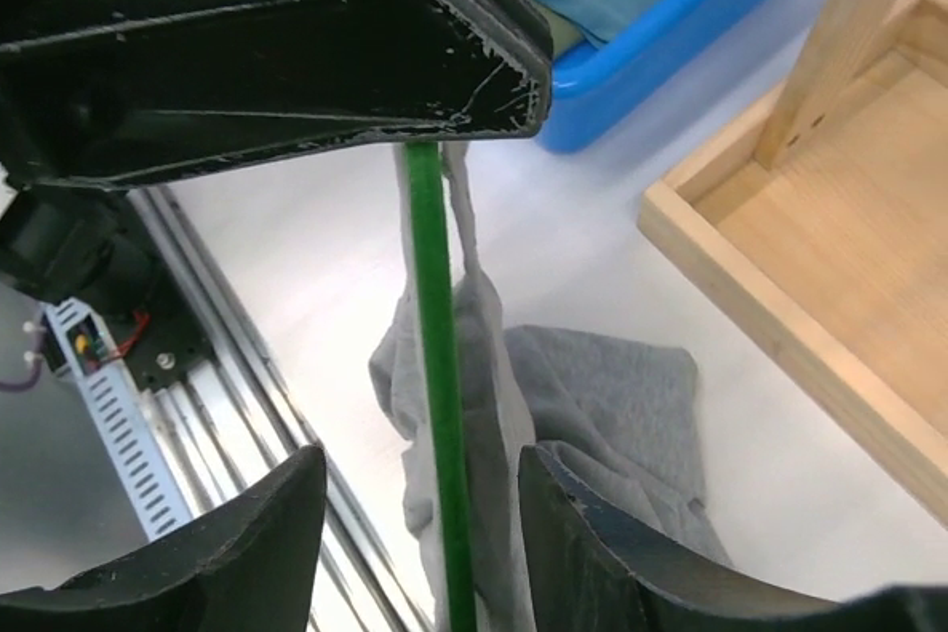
fingertip distance (the grey fabric located at (608, 402)): 28.6 cm
range to the blue bin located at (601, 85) from gripper tips: 30.2 cm
